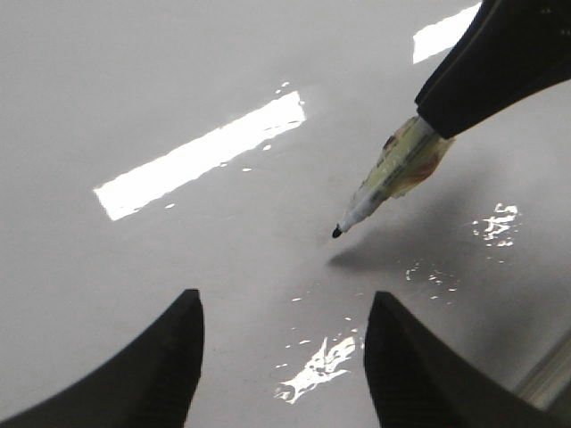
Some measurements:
As the crow flies, the marker at 393,174 to point 3,39 is 25.5 centimetres.
The range from the camera to the marker at 393,174 is 22.9 centimetres.
From point 186,344 to point 82,154 it is 20.3 centimetres.
The range from the camera to point 283,246 is 26.9 centimetres.
Measured from the camera, point 186,344 is 9.5 centimetres away.
